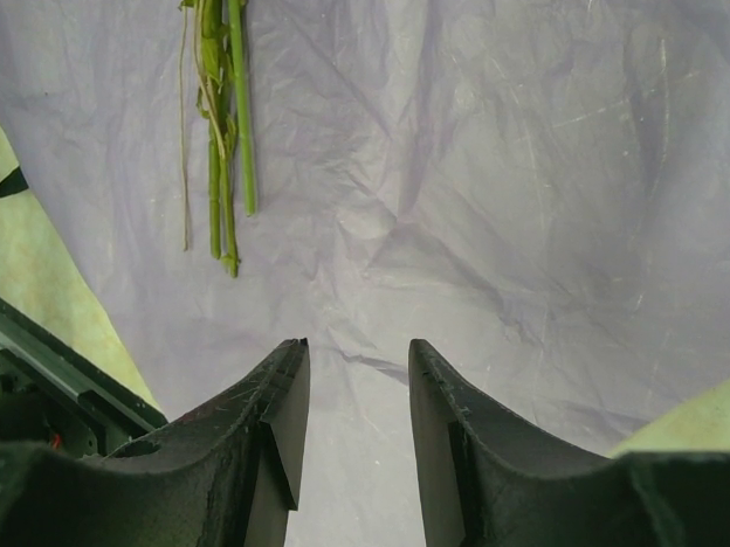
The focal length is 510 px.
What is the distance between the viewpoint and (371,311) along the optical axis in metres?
0.24

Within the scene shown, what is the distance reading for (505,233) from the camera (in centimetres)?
19.6

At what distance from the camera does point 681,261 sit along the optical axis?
0.539 feet

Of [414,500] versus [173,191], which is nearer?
[414,500]

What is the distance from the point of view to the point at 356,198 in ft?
0.77

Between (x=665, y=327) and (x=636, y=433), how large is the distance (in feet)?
0.14

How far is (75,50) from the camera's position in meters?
0.35

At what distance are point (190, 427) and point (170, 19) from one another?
0.28 m

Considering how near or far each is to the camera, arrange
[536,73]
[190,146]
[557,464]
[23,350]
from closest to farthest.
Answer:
1. [557,464]
2. [536,73]
3. [190,146]
4. [23,350]

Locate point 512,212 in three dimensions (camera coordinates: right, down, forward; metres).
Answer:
(0.057, -0.024, 0.193)

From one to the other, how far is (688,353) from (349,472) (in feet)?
0.57

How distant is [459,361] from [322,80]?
0.14 metres

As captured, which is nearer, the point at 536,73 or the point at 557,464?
the point at 557,464

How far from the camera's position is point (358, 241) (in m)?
0.24

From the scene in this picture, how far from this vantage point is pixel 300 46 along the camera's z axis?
237 mm

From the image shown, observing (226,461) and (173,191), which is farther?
(173,191)

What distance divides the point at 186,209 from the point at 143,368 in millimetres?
135

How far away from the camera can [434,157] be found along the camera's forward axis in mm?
207

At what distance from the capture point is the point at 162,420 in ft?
1.24

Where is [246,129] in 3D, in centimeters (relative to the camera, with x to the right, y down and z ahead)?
(-6.1, -7.4, 26.1)

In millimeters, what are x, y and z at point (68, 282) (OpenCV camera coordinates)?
(-247, 7, 419)

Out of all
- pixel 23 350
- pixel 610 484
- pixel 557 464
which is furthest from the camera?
pixel 23 350

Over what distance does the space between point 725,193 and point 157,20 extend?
297 millimetres
